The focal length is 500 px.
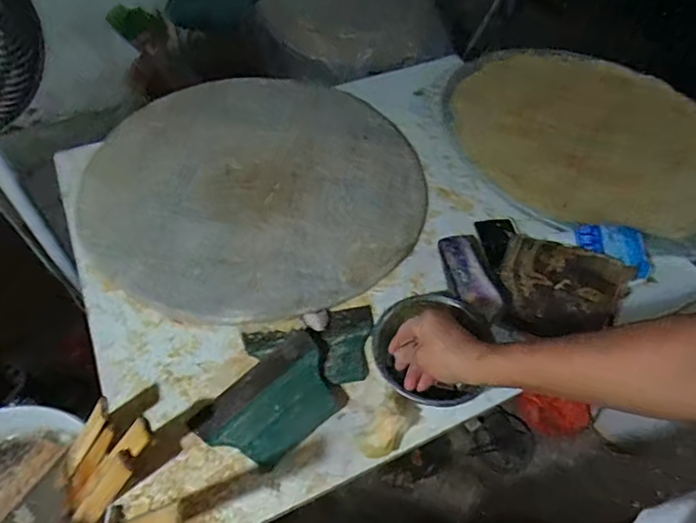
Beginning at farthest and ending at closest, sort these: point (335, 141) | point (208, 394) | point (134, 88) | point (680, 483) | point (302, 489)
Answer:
point (134, 88) → point (680, 483) → point (335, 141) → point (208, 394) → point (302, 489)

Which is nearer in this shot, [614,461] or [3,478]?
[3,478]

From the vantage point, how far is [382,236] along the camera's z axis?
0.868 meters

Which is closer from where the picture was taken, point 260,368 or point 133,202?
point 260,368

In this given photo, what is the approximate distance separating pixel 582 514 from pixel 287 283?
3.421ft

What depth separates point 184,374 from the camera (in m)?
0.711

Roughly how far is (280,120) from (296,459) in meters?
0.679

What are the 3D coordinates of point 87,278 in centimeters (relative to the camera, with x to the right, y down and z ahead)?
(-41.5, 2.7, 79.0)

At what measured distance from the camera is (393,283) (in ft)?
2.653

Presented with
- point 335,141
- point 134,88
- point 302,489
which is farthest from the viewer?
point 134,88

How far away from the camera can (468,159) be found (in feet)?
3.269

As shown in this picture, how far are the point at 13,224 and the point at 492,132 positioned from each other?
1012 millimetres

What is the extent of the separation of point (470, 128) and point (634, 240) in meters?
0.373

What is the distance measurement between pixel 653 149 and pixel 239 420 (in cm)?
96.1

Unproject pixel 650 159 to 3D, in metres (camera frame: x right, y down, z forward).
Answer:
(0.622, -0.210, 1.024)

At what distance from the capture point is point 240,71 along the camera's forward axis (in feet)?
7.297

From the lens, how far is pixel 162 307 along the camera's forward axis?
0.757 m

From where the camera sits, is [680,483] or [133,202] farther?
[680,483]

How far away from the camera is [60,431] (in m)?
0.698

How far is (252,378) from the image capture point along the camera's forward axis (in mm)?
699

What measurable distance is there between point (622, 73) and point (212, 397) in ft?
4.105

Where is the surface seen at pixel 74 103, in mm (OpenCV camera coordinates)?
(-1163, -671, 2115)

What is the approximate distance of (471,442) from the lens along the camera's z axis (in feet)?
4.317
